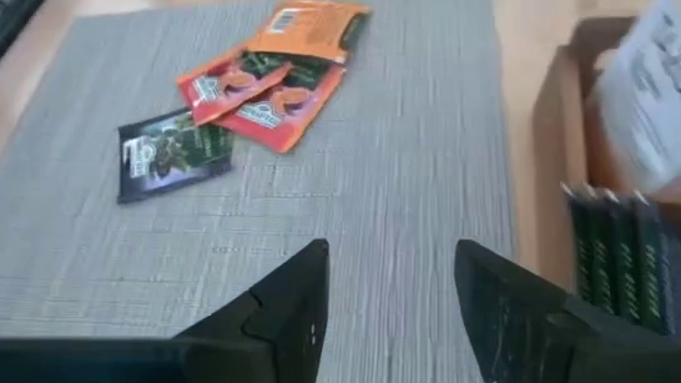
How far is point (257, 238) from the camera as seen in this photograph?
0.770ft

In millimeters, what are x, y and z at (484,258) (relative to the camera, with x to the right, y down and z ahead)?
(33, 15, 90)

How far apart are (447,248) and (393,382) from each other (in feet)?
0.236

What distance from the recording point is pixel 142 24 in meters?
0.354

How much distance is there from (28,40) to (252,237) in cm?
31.7

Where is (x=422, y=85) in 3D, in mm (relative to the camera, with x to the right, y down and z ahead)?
(54, -70, 267)

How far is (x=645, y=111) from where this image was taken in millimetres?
169

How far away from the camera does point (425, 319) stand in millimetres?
197

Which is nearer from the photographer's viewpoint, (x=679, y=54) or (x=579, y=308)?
(x=579, y=308)

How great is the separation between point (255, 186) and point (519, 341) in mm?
203

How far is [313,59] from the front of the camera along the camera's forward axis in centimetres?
28.8

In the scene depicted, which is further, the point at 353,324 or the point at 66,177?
the point at 66,177

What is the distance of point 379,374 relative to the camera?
18.9cm

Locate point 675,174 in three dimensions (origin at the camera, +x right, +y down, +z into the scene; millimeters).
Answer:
(133, -7, 156)

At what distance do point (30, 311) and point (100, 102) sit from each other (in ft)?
0.523

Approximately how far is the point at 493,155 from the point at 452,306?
9.2 centimetres

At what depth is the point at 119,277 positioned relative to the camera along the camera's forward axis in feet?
0.780

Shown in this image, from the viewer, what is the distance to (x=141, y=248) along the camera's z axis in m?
0.245

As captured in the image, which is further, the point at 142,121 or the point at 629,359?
the point at 142,121

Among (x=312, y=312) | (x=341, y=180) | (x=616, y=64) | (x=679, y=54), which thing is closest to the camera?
(x=312, y=312)

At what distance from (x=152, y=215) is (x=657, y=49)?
27.7 centimetres

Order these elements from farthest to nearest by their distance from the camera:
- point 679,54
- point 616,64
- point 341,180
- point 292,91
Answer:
point 292,91
point 341,180
point 616,64
point 679,54

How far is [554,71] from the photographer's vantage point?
20.1 centimetres
